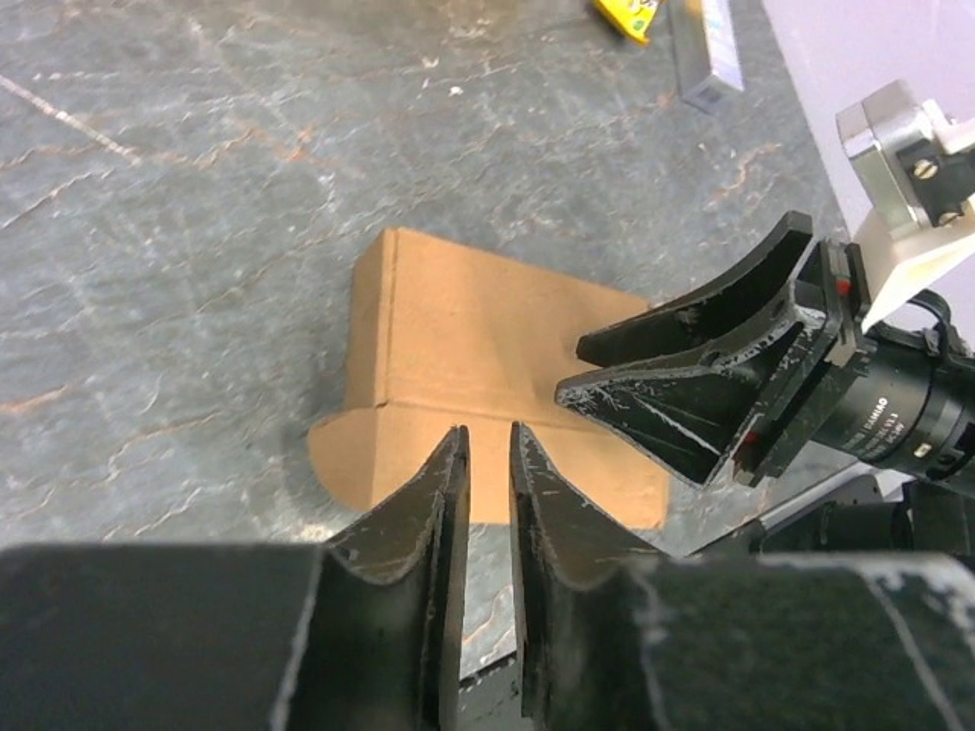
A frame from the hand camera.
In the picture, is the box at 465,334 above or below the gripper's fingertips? The box at 465,334 appears above the gripper's fingertips in the picture.
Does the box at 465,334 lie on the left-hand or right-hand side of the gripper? It's left for the box at 465,334.
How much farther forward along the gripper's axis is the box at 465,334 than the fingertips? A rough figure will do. That'd be 13 cm.
